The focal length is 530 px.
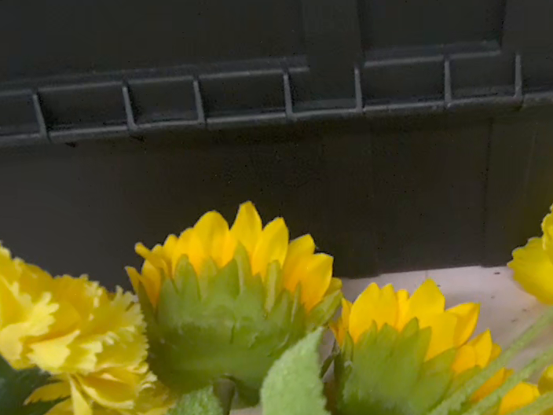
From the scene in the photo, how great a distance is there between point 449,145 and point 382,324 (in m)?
0.077

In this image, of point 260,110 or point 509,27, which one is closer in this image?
point 509,27

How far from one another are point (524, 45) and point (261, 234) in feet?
0.371

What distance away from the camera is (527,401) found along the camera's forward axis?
6.03 inches

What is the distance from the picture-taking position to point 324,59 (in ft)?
0.652

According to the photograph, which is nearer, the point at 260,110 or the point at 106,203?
the point at 260,110

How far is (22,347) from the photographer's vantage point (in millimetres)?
149

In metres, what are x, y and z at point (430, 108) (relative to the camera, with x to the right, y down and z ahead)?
(0.057, -0.034, 0.193)

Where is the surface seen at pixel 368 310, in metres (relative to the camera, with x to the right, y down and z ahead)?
(0.034, 0.035, 0.190)

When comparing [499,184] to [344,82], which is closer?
[344,82]

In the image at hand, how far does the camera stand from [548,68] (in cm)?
18.5

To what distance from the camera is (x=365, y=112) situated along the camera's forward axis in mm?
199

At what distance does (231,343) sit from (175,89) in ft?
0.293

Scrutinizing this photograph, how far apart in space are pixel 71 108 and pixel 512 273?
8.11 inches

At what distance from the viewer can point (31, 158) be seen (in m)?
0.239

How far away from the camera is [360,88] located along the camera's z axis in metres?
0.199

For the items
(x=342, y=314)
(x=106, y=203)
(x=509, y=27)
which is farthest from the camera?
(x=106, y=203)

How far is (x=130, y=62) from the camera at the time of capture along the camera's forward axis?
0.216 meters

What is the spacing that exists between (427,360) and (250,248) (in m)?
0.073

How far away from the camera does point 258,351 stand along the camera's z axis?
187mm

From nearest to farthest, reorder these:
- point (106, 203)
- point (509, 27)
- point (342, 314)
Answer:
1. point (509, 27)
2. point (342, 314)
3. point (106, 203)

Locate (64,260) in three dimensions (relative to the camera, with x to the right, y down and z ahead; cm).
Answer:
(-9.9, 2.6, 28.1)

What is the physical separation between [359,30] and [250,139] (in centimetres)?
5.8
